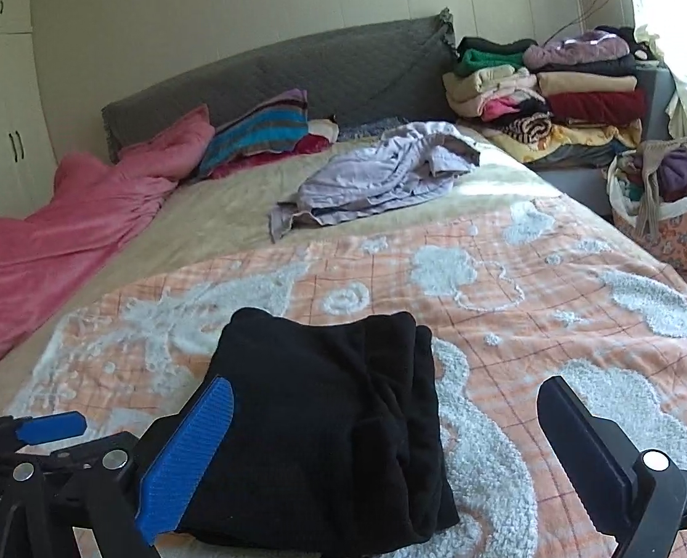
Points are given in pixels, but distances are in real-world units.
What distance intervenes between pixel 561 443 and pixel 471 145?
826 mm

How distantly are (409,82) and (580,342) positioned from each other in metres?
1.861

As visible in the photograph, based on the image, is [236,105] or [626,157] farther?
[236,105]

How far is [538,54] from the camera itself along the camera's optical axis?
4.371 feet

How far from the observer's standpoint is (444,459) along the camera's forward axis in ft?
0.823

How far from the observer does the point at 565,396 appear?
0.277 feet

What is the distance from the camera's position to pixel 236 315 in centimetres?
40.6

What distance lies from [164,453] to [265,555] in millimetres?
205

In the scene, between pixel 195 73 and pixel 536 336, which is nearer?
pixel 536 336

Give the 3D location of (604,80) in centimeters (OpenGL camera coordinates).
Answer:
(111.3, 87.8, -118.8)

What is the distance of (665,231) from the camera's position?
94.6 centimetres

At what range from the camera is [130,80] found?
1.984m

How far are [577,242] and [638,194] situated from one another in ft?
3.104

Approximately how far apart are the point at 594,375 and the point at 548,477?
0.120 m

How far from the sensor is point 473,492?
0.218 meters

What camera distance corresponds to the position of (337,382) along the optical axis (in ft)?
0.959

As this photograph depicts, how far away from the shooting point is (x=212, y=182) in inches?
63.37

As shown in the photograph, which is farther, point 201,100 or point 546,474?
point 201,100

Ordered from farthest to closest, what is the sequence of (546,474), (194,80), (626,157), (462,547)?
(194,80) → (626,157) → (546,474) → (462,547)

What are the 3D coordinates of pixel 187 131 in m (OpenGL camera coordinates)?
(-0.813, 0.741, -1.717)

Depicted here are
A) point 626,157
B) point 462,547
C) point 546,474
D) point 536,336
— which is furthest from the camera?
point 626,157

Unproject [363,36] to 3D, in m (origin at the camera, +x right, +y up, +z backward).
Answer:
(0.074, 1.326, -1.768)

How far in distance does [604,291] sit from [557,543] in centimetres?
31.1
